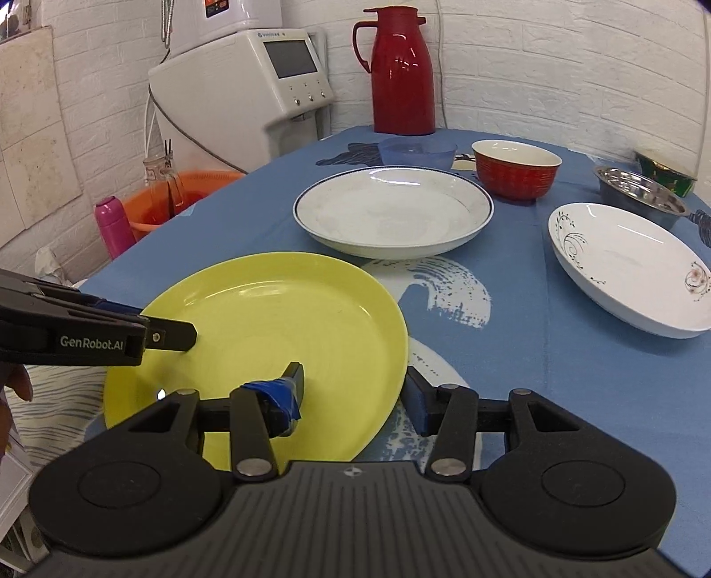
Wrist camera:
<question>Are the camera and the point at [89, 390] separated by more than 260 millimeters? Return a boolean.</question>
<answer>False</answer>
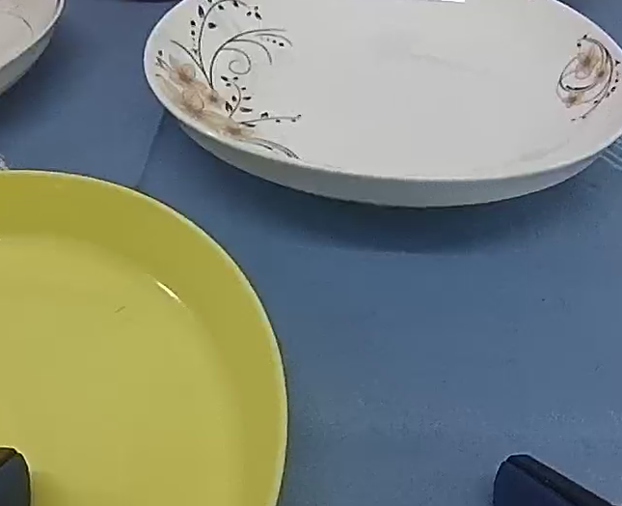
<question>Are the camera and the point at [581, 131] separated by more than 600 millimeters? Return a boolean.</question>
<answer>False</answer>
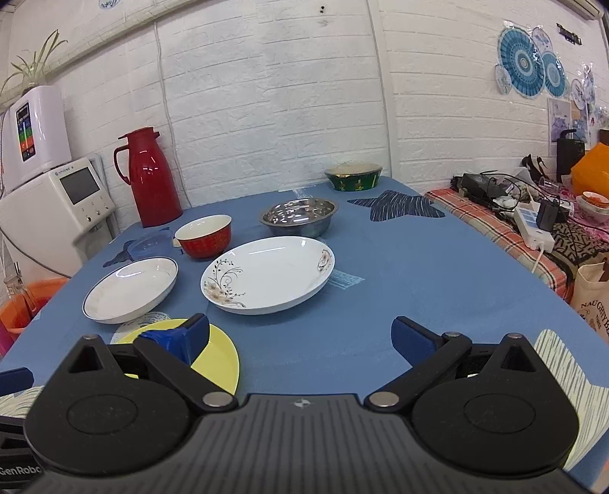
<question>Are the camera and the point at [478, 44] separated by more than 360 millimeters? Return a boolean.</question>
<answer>True</answer>
